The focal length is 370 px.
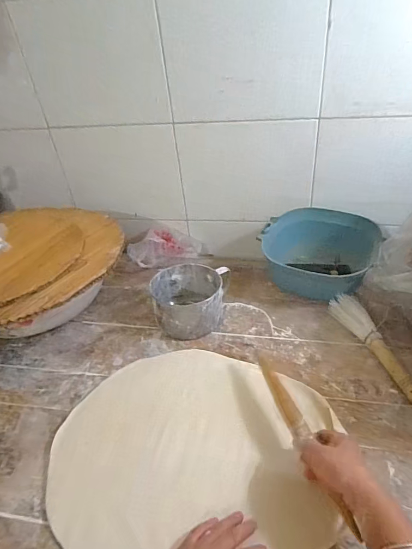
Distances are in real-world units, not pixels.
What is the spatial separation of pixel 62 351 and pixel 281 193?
61.3 centimetres

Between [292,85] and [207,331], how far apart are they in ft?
1.781

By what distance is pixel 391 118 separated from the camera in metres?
0.815

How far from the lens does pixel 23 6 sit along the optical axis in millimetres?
846

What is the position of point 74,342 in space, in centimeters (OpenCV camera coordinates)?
(-26.5, 14.3, 75.7)

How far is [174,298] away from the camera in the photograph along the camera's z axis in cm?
83.0

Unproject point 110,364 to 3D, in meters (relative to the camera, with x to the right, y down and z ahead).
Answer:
(-0.177, 0.173, 0.695)

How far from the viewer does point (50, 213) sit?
0.893 meters

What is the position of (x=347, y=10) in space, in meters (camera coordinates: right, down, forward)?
(0.263, -0.479, 0.727)

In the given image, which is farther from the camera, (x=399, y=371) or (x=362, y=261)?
(x=362, y=261)

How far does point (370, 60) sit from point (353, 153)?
7.00 inches

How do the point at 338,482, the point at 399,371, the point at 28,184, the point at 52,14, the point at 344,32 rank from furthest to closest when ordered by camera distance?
the point at 28,184 → the point at 52,14 → the point at 344,32 → the point at 399,371 → the point at 338,482

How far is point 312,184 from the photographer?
0.910 meters

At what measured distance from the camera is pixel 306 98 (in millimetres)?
816

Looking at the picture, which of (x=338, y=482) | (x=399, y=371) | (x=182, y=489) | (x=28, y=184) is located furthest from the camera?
(x=28, y=184)

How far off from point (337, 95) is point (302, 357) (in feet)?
1.800

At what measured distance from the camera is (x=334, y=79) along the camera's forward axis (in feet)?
2.594

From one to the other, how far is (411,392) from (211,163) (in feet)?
2.200

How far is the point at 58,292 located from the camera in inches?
25.46

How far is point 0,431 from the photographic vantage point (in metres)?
0.599

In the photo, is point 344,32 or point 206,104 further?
point 206,104

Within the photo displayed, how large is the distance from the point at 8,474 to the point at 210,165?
2.506 feet

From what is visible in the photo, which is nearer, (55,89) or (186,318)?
(186,318)
